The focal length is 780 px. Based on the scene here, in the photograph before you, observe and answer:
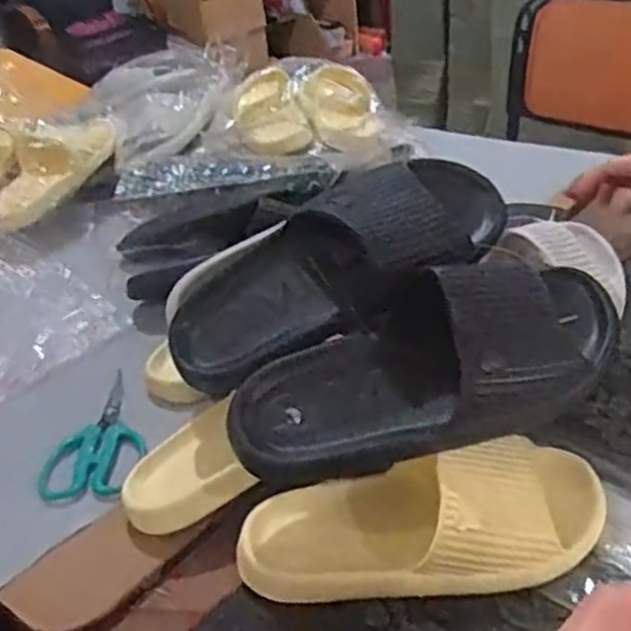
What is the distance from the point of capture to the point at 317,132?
3.453ft

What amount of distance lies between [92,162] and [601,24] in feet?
3.900

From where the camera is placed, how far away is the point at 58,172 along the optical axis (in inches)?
40.10

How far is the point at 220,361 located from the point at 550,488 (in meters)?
0.249

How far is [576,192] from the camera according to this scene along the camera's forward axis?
919mm

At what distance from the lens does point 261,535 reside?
56.1 cm

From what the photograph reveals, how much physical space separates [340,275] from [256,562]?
21.4 centimetres

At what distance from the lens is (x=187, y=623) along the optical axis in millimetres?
528

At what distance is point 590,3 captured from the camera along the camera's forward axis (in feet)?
5.372

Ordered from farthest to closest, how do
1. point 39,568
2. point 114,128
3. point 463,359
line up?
point 114,128 > point 39,568 > point 463,359

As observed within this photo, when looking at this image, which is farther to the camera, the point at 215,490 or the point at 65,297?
the point at 65,297

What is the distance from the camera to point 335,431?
1.756ft

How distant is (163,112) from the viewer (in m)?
1.079

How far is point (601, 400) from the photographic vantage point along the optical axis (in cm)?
67.0

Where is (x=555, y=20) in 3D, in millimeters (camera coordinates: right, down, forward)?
(527, -648, 1678)

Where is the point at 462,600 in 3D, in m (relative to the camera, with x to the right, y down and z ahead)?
(0.095, 0.185, 0.518)

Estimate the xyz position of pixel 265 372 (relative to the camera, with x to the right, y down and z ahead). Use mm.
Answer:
(-34, 39, 545)

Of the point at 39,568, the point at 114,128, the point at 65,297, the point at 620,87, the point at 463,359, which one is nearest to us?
the point at 463,359

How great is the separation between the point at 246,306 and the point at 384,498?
0.562 feet

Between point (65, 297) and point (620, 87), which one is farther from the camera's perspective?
point (620, 87)

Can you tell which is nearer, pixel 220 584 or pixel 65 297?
pixel 220 584

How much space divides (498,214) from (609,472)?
20.9 cm
